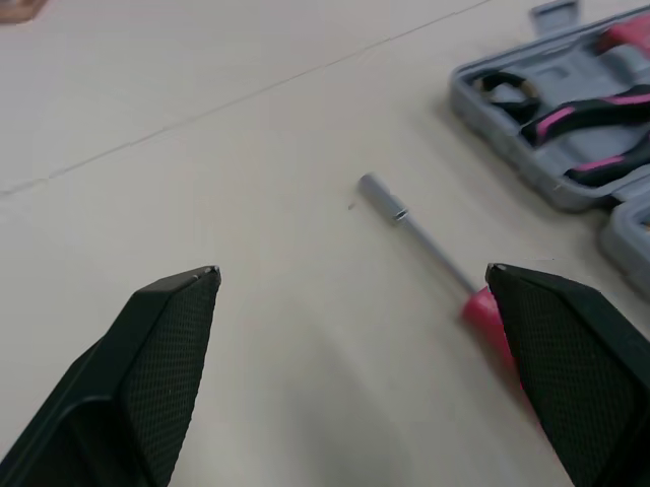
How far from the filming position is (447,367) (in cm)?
17.3

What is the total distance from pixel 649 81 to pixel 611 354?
0.934 ft

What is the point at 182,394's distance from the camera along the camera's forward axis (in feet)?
0.254

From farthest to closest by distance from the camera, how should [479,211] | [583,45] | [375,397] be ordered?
[583,45] > [479,211] > [375,397]

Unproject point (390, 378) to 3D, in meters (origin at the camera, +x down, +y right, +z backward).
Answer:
(0.059, 0.028, -0.170)

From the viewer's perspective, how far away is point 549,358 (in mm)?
75

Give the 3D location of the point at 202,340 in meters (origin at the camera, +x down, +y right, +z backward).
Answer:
(0.023, -0.029, -0.092)

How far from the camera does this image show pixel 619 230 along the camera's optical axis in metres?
0.184

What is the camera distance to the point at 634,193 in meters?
0.198

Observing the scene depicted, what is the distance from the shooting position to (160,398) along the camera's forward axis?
6.7 cm

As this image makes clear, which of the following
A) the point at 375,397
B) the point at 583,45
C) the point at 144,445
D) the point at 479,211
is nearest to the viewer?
the point at 144,445

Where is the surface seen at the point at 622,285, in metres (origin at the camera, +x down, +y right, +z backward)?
(0.022, 0.146, -0.193)

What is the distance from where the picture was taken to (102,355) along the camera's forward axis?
0.061m

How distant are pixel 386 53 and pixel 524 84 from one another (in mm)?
106

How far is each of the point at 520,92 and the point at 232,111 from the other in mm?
191

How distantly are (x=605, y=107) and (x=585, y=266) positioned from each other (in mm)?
106

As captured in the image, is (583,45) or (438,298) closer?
(438,298)

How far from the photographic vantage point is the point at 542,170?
0.718ft

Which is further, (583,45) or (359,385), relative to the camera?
(583,45)

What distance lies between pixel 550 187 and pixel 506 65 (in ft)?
0.342

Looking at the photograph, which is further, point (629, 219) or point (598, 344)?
point (629, 219)

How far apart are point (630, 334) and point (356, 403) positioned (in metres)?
0.118

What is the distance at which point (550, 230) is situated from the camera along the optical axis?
0.695 feet
